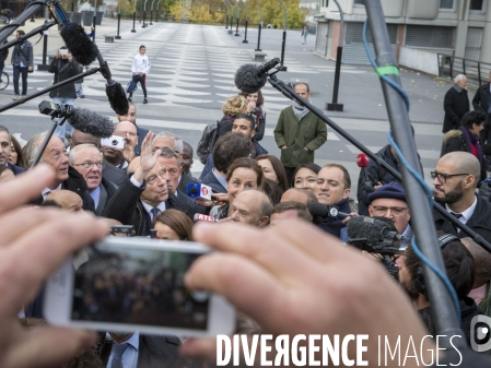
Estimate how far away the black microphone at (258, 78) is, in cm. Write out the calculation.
Edges: (234, 79), (279, 69)
True span across the line of sight ~ 23.7 cm
Span in pixels = sqrt((279 - 234)**2 + (79 - 69)**2) = 46 px
Focal length ~ 740 px
Distance from the camera = focal length * true span / span in pixels = 740 * 23.7 / 46 = 381.3 cm
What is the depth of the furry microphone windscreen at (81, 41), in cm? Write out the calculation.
Edges: (66, 25), (92, 62)
True span across the line of sight ~ 21.9 cm
Span in pixels = sqrt((92 - 66)**2 + (62 - 25)**2) = 45 px
Distance from the camera = focal length * true span / span in pixels = 740 * 21.9 / 45 = 360.1 cm
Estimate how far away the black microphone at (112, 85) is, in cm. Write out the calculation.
Edges: (96, 45), (120, 115)
True span across the line of sight ~ 39.5 cm
Span in pixels = sqrt((120 - 96)**2 + (115 - 45)**2) = 74 px
Distance from the camera = focal length * true span / span in pixels = 740 * 39.5 / 74 = 395.0 cm
